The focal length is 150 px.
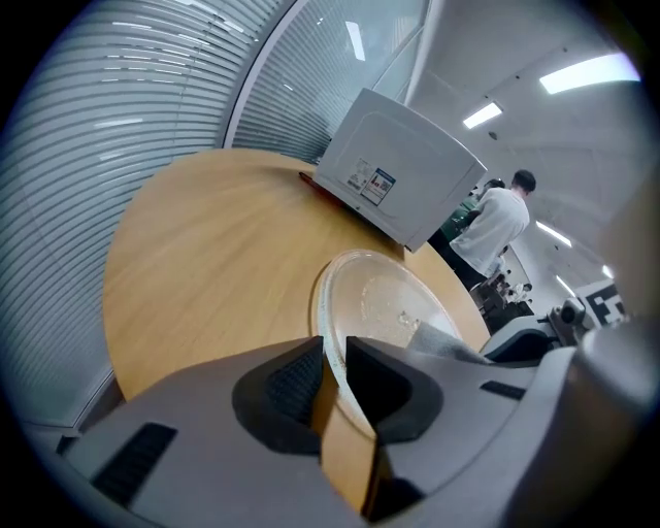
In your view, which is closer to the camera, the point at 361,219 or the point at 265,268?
the point at 265,268

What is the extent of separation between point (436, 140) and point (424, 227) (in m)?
0.175

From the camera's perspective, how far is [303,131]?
672 millimetres

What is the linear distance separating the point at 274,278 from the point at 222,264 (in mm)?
48

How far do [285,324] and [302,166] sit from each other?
587 mm

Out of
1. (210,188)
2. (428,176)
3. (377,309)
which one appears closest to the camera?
(377,309)

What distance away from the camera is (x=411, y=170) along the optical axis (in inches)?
10.16

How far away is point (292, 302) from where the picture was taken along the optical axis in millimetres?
128

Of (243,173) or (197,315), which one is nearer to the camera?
(197,315)

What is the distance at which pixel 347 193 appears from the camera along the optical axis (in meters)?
0.328

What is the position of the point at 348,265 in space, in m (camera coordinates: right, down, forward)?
(0.020, 0.003, 0.181)

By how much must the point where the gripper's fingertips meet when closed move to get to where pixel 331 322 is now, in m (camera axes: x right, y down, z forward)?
(-0.008, -0.003, 0.017)

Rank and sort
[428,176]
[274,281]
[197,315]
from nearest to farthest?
[197,315] → [274,281] → [428,176]

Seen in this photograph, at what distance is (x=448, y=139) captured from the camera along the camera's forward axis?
0.204 m

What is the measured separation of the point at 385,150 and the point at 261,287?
326 millimetres

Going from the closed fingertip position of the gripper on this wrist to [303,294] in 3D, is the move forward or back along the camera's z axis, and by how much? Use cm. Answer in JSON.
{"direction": "forward", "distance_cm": 3.0}

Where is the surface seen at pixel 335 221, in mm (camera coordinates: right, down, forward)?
(8, -80, 293)

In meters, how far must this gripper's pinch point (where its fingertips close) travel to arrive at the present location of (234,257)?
0.113

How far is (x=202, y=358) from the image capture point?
66 mm

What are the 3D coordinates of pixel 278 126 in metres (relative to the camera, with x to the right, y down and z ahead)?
(-0.219, -0.574, 0.509)

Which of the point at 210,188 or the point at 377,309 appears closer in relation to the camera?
the point at 377,309

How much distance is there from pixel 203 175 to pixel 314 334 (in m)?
0.284

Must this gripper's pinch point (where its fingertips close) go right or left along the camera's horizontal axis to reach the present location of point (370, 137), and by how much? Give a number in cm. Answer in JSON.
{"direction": "right", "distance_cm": 7.1}

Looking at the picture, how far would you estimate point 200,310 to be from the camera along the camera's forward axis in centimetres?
8.4

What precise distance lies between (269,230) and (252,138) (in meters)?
0.541

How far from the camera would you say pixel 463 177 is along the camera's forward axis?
222 mm

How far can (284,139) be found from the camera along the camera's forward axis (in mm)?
596
